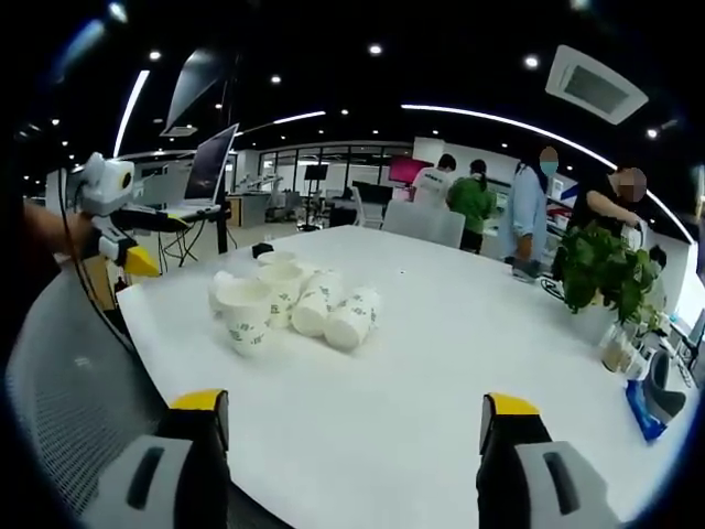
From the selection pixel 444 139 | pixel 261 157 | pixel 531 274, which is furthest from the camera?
pixel 261 157

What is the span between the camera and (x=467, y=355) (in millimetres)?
319

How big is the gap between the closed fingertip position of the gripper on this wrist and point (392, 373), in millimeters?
167

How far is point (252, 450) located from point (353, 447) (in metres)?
0.093

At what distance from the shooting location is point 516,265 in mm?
760

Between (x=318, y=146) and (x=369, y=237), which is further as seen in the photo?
(x=318, y=146)

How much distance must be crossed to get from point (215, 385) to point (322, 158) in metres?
5.975

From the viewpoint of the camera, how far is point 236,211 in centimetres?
444.7

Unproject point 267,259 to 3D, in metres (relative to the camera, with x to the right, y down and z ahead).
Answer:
(-0.149, -0.042, 0.385)

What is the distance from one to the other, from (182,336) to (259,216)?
5.128 m

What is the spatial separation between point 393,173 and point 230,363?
121.89 inches

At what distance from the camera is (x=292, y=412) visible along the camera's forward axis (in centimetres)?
20.7

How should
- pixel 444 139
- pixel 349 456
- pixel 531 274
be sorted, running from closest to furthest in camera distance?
pixel 349 456, pixel 531 274, pixel 444 139

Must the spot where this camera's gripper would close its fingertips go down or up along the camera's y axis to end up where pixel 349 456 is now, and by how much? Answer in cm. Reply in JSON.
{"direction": "down", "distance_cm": 10.0}

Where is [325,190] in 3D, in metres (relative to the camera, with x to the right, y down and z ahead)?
(-0.638, -2.186, 5.099)

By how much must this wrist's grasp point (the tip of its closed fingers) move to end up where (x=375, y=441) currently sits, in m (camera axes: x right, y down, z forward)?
(0.010, 0.095, 0.057)

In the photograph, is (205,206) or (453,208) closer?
(205,206)

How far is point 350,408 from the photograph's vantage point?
8.73 inches

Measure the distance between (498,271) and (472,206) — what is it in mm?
1543

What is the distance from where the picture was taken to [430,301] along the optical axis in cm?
49.1

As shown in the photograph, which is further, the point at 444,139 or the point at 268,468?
the point at 444,139

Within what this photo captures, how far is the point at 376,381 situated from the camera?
262mm

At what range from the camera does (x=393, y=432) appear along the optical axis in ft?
0.641

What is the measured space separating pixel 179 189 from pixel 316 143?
3790 mm

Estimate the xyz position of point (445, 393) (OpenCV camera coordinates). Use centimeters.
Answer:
(11.3, 13.5, 24.6)

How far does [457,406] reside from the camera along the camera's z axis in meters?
0.227

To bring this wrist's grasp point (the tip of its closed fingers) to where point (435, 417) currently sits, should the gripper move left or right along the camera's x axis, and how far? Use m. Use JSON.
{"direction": "right", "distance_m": 0.079}
